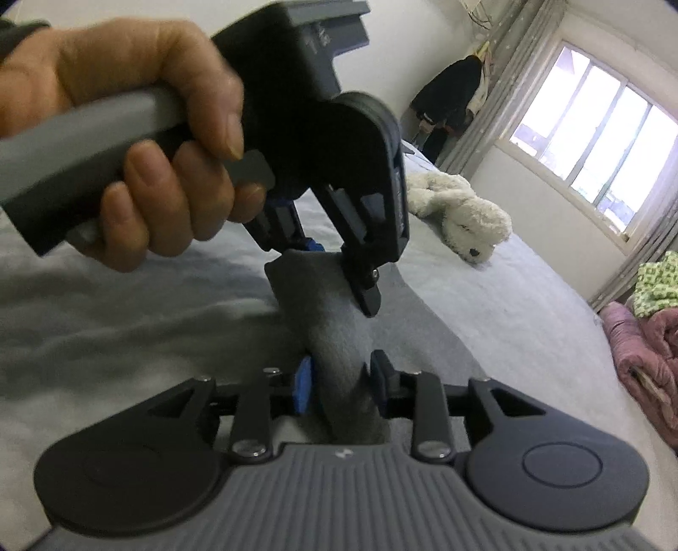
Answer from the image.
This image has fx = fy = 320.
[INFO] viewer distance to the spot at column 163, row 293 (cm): 16.7
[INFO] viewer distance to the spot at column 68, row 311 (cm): 12.1
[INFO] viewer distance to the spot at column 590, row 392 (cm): 39.1
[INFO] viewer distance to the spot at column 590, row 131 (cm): 180.2
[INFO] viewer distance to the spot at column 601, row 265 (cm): 181.2
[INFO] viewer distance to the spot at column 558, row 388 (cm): 33.3
